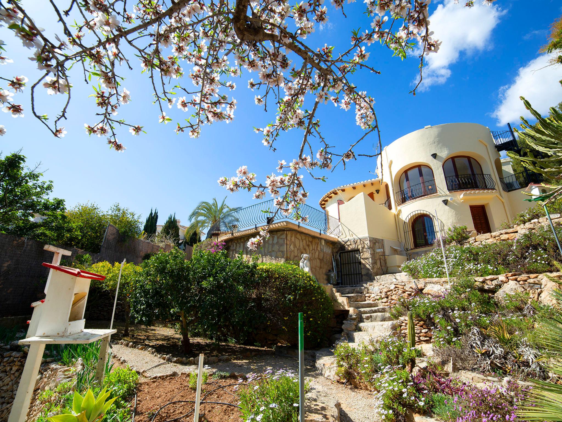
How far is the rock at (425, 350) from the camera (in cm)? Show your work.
Edge pixels: (415, 347), (432, 347)
Physical size ≈ 30.6 cm
Size in pixels = 432 - 415 = 17 px
Focal length ≈ 260 px
Distance from the camera = focal length × physical size / size in pixels = 260 × 30.6 / 17 = 468.0 cm
